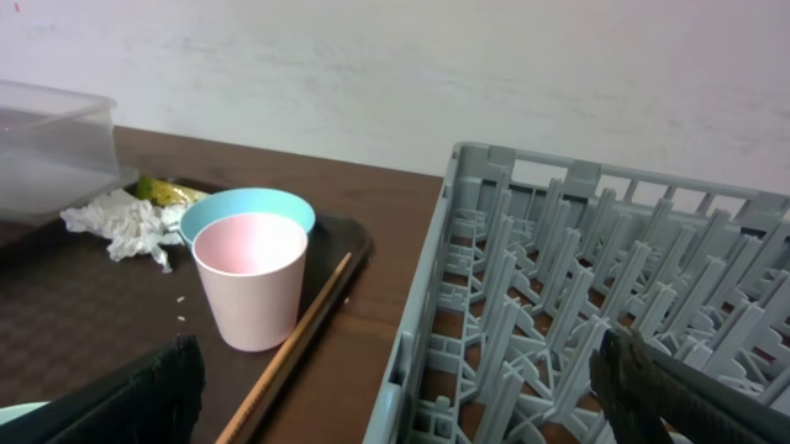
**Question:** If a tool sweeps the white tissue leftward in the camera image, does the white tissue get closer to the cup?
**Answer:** no

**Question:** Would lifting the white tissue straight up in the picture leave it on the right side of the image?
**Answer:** no

